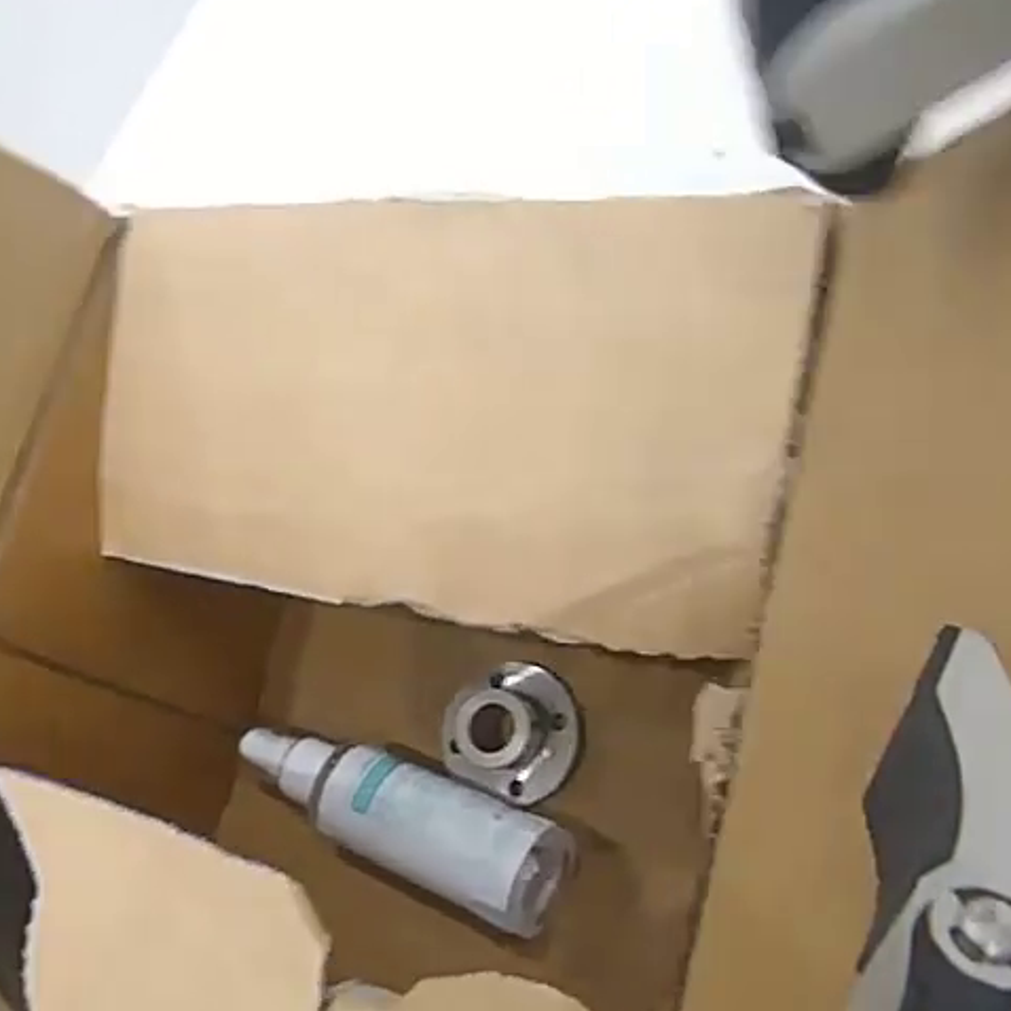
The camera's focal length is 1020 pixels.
Operator: How far away from the viewer does the white spray bottle sit in centimetres?
Robot: approx. 36.3 cm
Operator: How wide is the white spray bottle from the gripper's point of view in centimetres?
Robot: approx. 4.0 cm
Operator: Based on this photo, what's the distance between the metal flange @ x=508, y=730 and the white spray bottle @ x=413, y=813 in centimetres?
Robot: approx. 4.9 cm
